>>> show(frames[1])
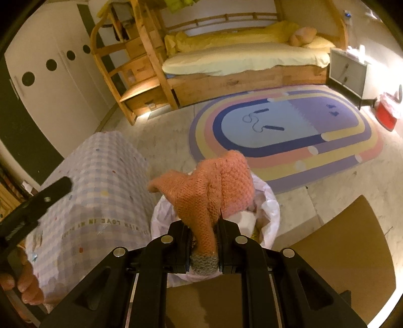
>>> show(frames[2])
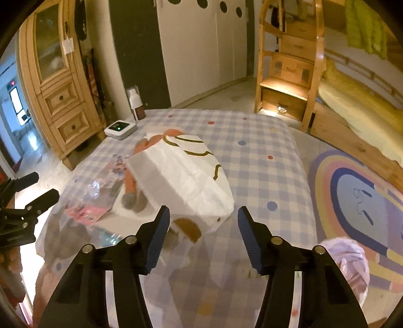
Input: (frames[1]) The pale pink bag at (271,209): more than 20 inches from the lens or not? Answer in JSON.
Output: {"estimate": false}
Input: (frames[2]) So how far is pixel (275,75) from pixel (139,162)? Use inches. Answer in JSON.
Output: {"estimate_in": 61.3}
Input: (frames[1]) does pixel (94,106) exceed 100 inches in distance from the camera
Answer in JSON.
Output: {"estimate": false}
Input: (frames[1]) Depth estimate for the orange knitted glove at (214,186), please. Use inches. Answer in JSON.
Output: {"estimate_in": 4.3}
